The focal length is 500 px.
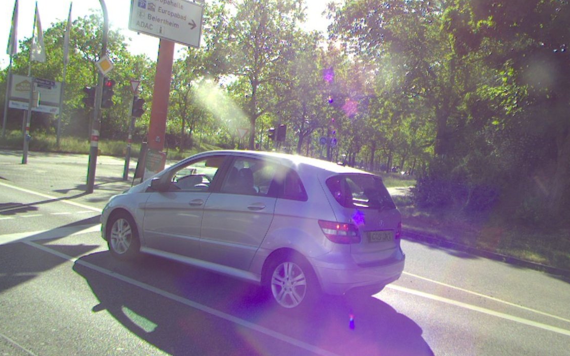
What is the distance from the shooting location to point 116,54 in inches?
1656

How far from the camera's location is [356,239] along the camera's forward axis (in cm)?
499

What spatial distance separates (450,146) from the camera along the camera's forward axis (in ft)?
98.4

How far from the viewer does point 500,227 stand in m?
13.9

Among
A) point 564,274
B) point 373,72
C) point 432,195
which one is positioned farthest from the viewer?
point 373,72

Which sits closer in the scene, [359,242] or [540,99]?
[359,242]

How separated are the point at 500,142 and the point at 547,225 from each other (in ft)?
20.7

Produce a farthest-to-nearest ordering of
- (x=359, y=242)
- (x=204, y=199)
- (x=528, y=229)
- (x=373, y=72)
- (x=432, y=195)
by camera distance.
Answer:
1. (x=373, y=72)
2. (x=432, y=195)
3. (x=528, y=229)
4. (x=204, y=199)
5. (x=359, y=242)

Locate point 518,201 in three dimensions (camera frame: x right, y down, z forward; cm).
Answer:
(717, 70, 1478)

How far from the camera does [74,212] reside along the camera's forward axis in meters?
10.8

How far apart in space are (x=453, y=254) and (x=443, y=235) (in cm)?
156

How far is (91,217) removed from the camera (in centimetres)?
1031

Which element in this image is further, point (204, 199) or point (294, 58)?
point (294, 58)

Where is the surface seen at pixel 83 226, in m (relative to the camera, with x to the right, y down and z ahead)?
(-3.43, 0.81, 9.06)

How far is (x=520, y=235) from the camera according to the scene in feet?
42.6

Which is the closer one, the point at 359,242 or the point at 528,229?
the point at 359,242

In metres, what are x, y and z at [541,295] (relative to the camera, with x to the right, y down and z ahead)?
(4.12, 1.82, 7.74)

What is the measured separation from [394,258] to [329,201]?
48.1 inches

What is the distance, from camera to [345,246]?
4899mm

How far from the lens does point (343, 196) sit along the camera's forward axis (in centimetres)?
506

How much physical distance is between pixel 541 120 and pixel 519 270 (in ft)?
13.8

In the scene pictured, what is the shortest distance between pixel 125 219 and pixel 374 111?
81.7 ft

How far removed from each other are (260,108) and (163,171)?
29.7 meters
